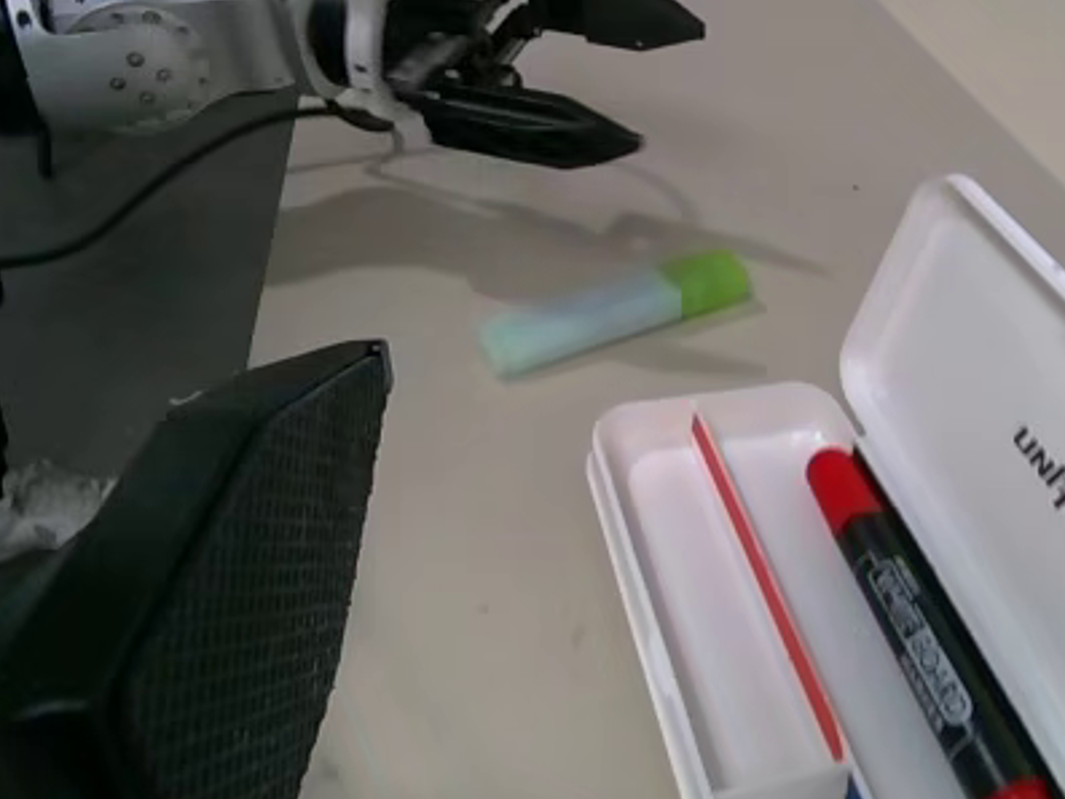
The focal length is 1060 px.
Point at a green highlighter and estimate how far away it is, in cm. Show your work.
Position in the image: (529, 339)
Edges: (487, 352), (745, 269)
Size in pixels = √((745 − 487)² + (352 − 269)²) = 271 px
Real size ≈ 11.2 cm
Distance from the camera = focal length × real size ÷ size in pixels = 1060 × 11.2 ÷ 271 = 43.8 cm
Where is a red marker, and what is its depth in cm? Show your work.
Position in the image: (924, 628)
Edges: (898, 654), (960, 622)
Size in pixels = √((960 − 898)² + (654 − 622)²) = 70 px
Real size ≈ 2.0 cm
Distance from the camera = focal length × real size ÷ size in pixels = 1060 × 2.0 ÷ 70 = 30.3 cm
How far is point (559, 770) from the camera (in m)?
0.272
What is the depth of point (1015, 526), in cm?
30.1
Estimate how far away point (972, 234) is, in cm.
32.0
